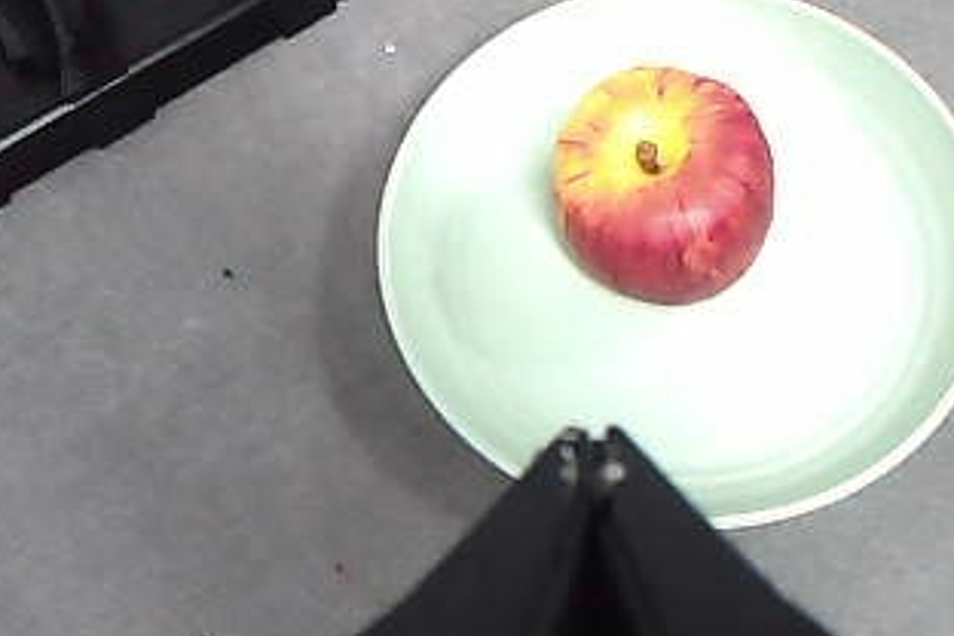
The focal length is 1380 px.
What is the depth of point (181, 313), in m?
0.475
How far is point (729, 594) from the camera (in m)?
0.096
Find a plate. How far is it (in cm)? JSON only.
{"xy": [775, 392], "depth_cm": 44.2}
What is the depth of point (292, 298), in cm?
47.6
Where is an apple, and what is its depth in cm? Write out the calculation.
Location: (661, 154)
Edges: (663, 68), (663, 301)
Size in pixels = 301 − 68 = 233 px
Actual size ≈ 7.3 cm
Distance from the camera = focal length × actual size / size in pixels = 1380 × 7.3 / 233 = 43.2 cm
